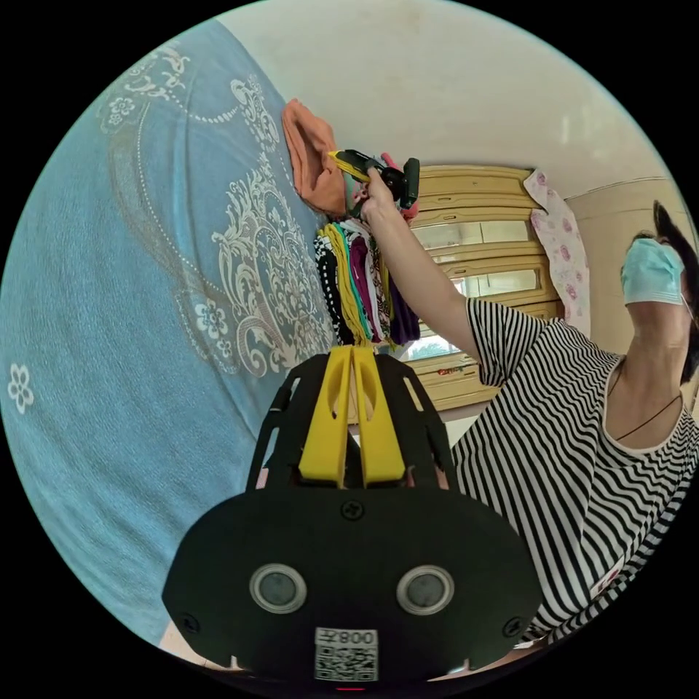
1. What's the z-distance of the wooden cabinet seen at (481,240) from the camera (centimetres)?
I'd estimate 167.3 centimetres.
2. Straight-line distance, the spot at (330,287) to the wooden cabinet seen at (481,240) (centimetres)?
Best guess: 191.9 centimetres.
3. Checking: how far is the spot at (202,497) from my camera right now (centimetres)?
Estimated at 15.1 centimetres.
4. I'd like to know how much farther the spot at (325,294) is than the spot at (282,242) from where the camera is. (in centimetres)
The spot at (325,294) sits 32.2 centimetres further back.
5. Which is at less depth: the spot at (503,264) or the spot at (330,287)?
That would be the spot at (330,287).
